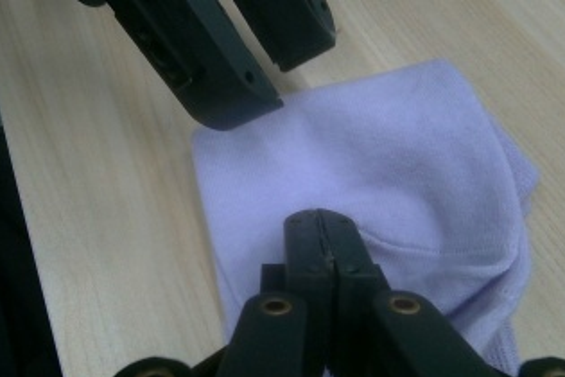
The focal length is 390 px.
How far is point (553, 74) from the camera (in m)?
0.135
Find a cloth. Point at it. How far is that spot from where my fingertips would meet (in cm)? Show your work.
Where the fingertips would meet: pixel (310, 238), depth ≈ 11.2 cm
Cloth: pixel (384, 148), depth ≈ 10.0 cm
Ahead = object depth − fingertip depth = 10.0 − 11.2 = -1.2 cm
Right of the fingertips ≈ 1.8 cm
Down from the fingertips ≈ -2.4 cm
Distance = √(ahead² + right² + down²) = √((-1.2)² + 1.8² + (-2.4)²) = 3.2 cm
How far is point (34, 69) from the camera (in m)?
0.155
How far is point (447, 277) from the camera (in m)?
0.091
